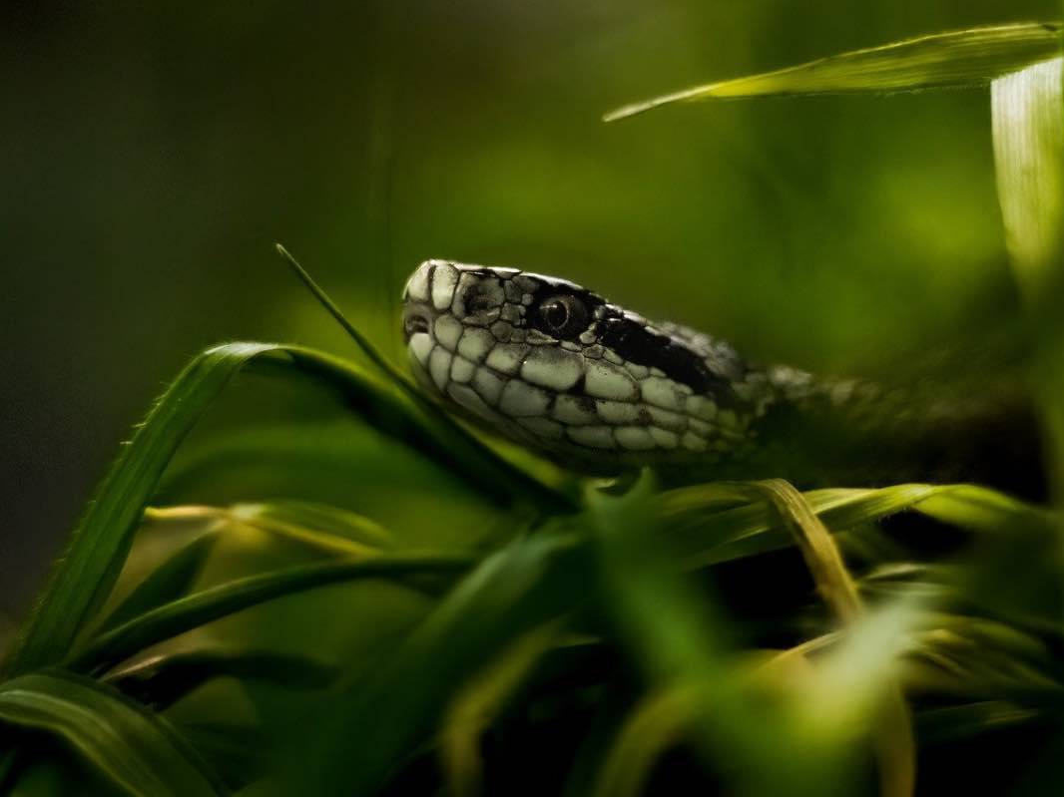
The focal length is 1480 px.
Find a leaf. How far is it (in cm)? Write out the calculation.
Location: (891, 67)
Edges: (604, 118), (1060, 42)
Size in the image = sqrt((1060 - 604)^2 + (118 - 42)^2) = 462 px
Actual size: about 3.5 cm
Depth = focal length * actual size / size in the image = 1480 * 3.5 / 462 = 11.2 cm
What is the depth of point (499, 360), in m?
0.14
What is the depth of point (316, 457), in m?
0.14
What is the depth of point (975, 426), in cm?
13.4
